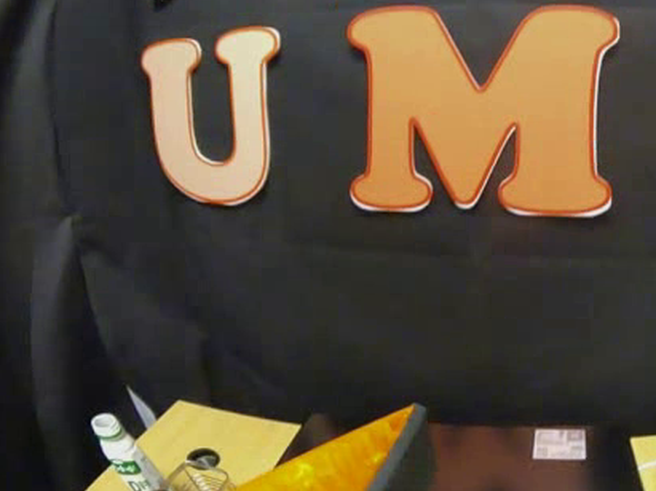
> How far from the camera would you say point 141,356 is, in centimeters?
104.9 cm.
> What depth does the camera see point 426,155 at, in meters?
0.667 m.
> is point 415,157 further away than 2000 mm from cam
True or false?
False.
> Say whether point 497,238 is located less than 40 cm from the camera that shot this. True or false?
False.
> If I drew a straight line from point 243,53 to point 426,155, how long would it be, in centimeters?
33.6 cm.
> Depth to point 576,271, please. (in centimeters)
63.4 cm.
